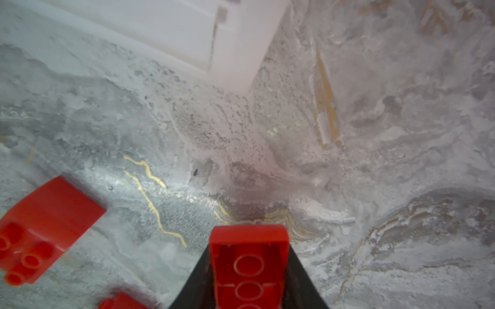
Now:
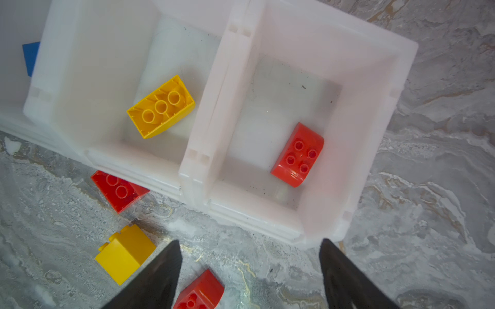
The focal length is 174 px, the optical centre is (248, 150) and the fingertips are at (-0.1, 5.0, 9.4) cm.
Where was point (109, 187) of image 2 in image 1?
out of view
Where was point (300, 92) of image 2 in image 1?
out of view
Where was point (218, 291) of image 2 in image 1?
[87, 212]
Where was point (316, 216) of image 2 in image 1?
out of view
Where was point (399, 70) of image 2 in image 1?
out of view
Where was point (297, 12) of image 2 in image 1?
out of view
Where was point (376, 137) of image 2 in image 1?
out of view
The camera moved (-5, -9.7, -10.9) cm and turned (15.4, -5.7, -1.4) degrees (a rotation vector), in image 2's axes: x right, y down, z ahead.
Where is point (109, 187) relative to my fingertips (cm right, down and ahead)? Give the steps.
Same point in image 1: out of view, so can't triangulate
Depth: about 18.8 cm
Right of the camera: about -15.1 cm
Down from the camera: about 3.8 cm
From the fingertips = (right, down, depth) - fingertips = (-15.1, 3.8, 18.8) - (-0.1, 5.0, 9.4) = (-15.0, -1.2, 9.4) cm
Would the fingertips close on that exact spot? no
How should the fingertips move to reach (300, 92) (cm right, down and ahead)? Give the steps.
Same point in image 1: out of view, so can't triangulate
Depth: about 19.8 cm
Right of the camera: about 5.9 cm
Down from the camera: about -6.2 cm
From the fingertips = (right, down, depth) - fingertips = (5.9, -6.2, 19.8) - (-0.1, 5.0, 9.4) = (6.0, -11.2, 10.4) cm
Would the fingertips close on that exact spot? no
